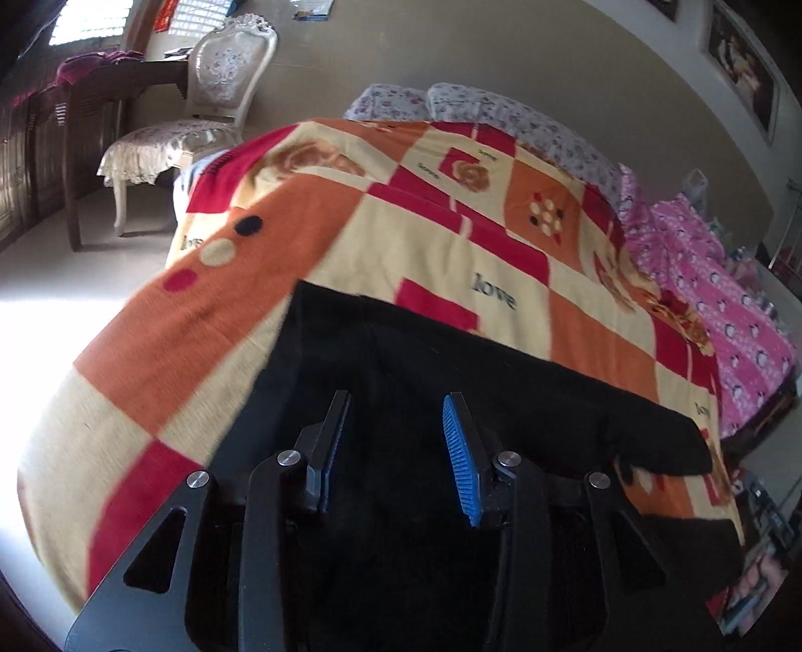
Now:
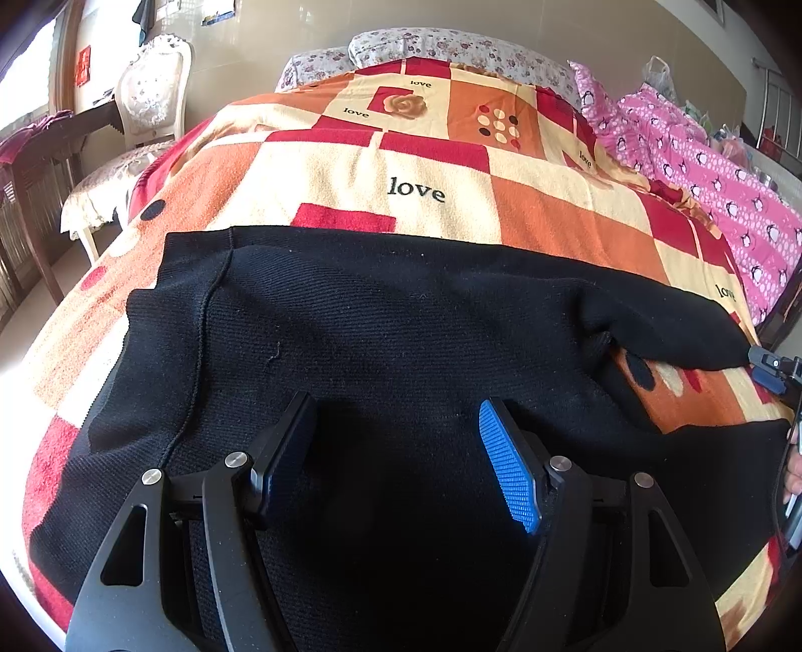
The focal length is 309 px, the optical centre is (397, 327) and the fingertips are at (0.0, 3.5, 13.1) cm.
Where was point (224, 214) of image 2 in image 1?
[327, 261]
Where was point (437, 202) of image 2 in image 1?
[509, 308]
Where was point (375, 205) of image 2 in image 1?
[463, 299]
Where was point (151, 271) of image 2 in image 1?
[260, 304]
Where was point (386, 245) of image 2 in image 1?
[485, 351]
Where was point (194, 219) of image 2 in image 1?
[298, 256]
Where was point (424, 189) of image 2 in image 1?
[501, 293]
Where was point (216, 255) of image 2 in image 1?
[354, 327]
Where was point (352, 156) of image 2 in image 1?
[446, 241]
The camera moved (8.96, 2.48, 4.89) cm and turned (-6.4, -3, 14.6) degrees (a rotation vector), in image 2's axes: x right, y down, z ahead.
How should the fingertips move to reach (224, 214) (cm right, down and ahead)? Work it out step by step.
In image 1: (327, 261)
Lens distortion: too large to triangulate
Estimated depth ≈ 23.6 cm
Right of the camera ≈ -15.7 cm
Down from the camera ≈ -10.3 cm
Offset = (right, down, depth) - fingertips = (-15.7, -10.3, 23.6) - (0.0, 3.5, 13.1) = (-15.7, -13.8, 10.5) cm
Is that point where the fingertips would close? no
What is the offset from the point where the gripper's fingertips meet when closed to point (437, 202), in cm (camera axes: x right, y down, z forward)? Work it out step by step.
In image 1: (509, 308)
Lens distortion: small
Without the rotation = (509, 308) rotated by (6.4, 3, -14.6) degrees = (517, 242)
Parallax in x = 517 - 437 = 80 px
Pixels from centre = 517 - 397 = 120 px
Depth = (focal length × move right - pixels from centre × move ahead) / parallax = (309 × 8.96 - 120 × 4.89) / 80 = (2768.64 - 586.8) / 80 = 2181.84 / 80 = 27.3 cm
Right of the camera ≈ 3.8 cm
Down from the camera ≈ -11.8 cm
Offset = (right, down, depth) - fingertips = (3.8, -11.8, 27.3) - (0.0, 3.5, 13.1) = (3.8, -15.3, 14.2) cm
Is that point where the fingertips would close? no
